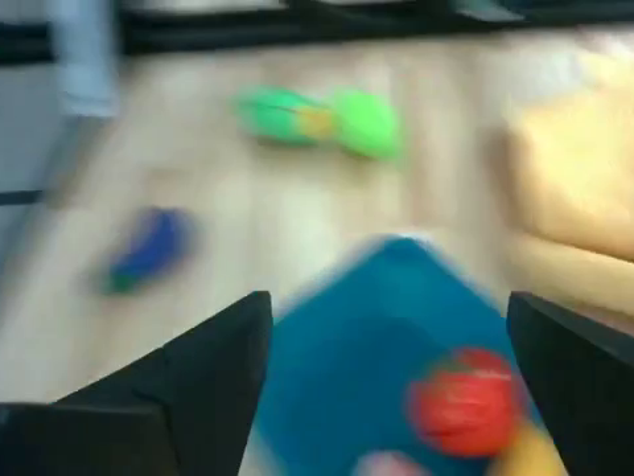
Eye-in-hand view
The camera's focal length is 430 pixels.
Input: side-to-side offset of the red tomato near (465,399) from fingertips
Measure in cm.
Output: 3.7 centimetres to the right.
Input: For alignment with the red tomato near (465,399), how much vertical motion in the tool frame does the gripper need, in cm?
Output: 8.0 centimetres down.
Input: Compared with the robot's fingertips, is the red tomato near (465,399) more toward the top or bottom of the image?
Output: Bottom.
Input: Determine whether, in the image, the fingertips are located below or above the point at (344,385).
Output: Above.
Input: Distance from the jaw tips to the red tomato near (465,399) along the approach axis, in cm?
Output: 5.9 centimetres.
